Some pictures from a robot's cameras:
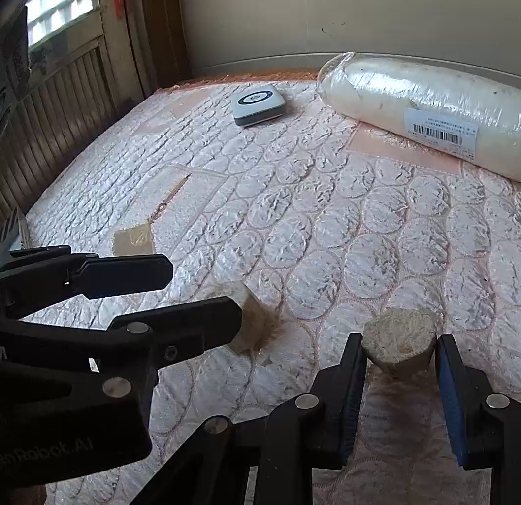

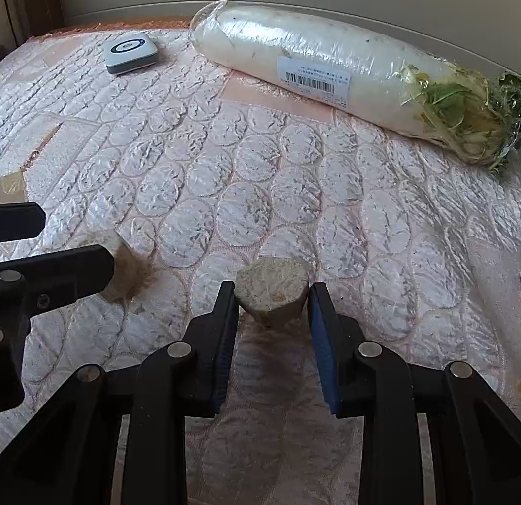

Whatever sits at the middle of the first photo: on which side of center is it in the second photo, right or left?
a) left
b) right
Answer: a
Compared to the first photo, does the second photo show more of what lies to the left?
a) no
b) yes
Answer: a
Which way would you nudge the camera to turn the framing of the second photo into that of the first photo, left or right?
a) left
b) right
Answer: a
